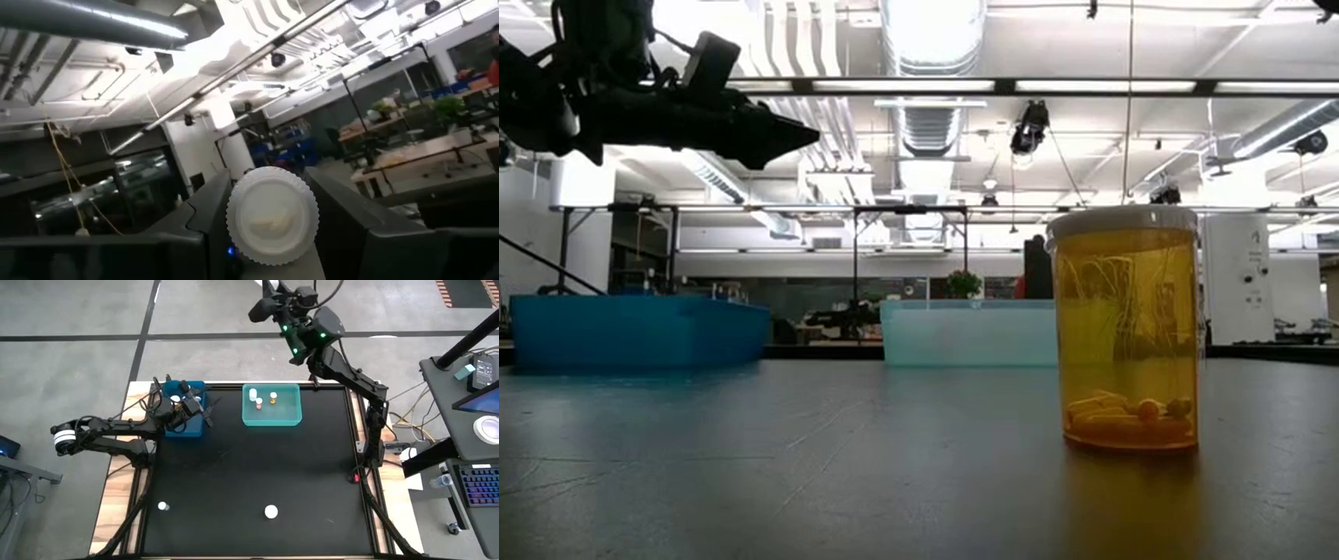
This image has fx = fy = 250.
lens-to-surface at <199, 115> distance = 5.36 m.
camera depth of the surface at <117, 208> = 4.61 m.
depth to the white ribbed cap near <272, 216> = 0.08 m.
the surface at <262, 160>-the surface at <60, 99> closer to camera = The surface at <60, 99>.
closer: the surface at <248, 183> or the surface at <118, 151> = The surface at <248, 183>.
